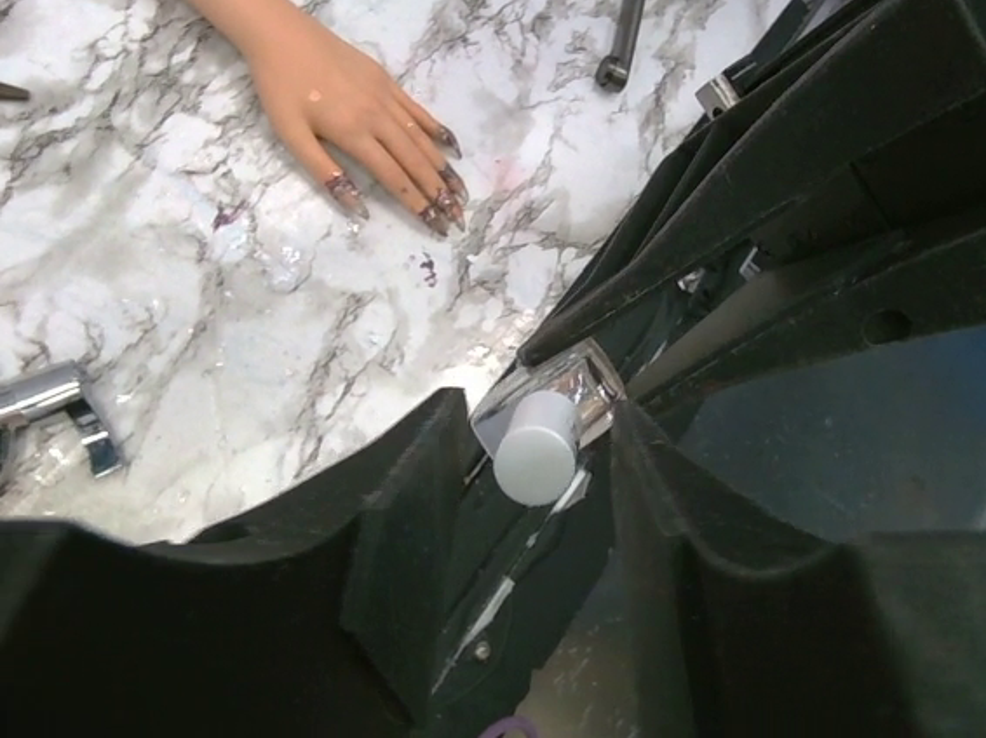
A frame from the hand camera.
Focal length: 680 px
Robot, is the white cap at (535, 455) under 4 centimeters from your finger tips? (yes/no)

Yes

